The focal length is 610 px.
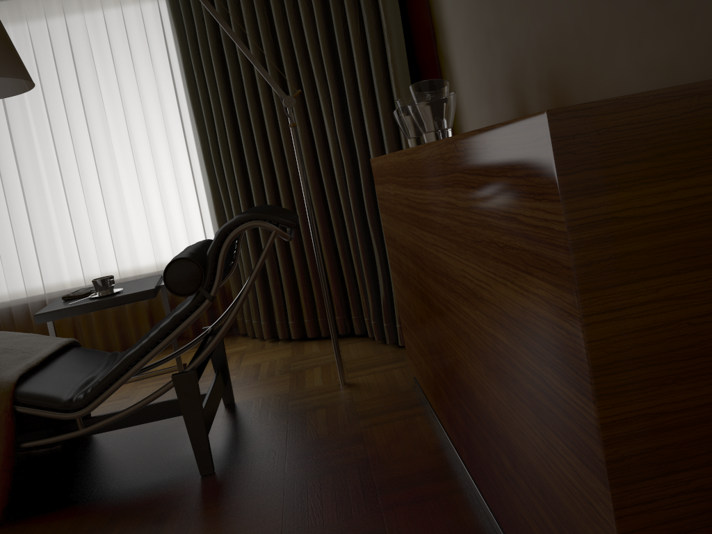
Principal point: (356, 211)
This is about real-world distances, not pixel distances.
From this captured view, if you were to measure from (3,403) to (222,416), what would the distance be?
32.4 inches

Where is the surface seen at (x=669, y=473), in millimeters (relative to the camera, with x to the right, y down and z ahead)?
(353, 294, 691)

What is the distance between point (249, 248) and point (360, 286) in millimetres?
731

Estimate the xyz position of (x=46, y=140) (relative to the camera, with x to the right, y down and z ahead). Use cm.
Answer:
(-183, -42, 364)

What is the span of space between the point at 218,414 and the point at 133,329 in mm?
1469

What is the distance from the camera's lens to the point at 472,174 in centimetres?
98

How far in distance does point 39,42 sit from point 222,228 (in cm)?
241

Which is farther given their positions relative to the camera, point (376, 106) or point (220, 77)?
point (220, 77)

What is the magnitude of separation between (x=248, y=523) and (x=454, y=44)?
1857 mm

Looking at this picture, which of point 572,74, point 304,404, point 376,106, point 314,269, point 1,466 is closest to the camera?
point 572,74

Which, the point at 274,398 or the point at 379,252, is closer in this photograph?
the point at 274,398

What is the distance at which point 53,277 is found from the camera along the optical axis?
12.0 feet

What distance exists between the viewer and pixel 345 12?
2.86 m

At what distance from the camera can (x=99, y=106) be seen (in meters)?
3.64

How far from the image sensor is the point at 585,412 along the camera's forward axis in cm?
71

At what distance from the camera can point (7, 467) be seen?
188cm

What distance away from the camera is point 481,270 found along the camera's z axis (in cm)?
104

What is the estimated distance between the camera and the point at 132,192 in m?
3.72

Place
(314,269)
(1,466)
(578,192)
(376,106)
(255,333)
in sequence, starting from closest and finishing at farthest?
1. (578,192)
2. (1,466)
3. (376,106)
4. (314,269)
5. (255,333)

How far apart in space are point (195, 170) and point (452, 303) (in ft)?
8.80

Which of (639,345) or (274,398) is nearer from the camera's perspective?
(639,345)

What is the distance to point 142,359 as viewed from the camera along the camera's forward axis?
1.96 metres

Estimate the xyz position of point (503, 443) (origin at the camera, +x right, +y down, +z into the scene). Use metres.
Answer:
(0.27, 0.43, 1.13)
